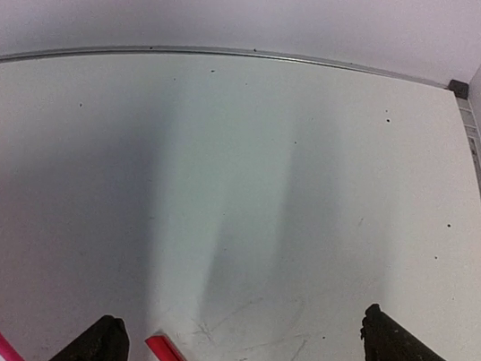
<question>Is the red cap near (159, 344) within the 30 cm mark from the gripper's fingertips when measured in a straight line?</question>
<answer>yes</answer>
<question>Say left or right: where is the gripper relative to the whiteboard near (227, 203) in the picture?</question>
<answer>right</answer>
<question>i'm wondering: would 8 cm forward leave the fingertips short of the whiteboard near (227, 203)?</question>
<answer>yes</answer>
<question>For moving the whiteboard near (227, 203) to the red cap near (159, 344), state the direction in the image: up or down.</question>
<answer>down</answer>
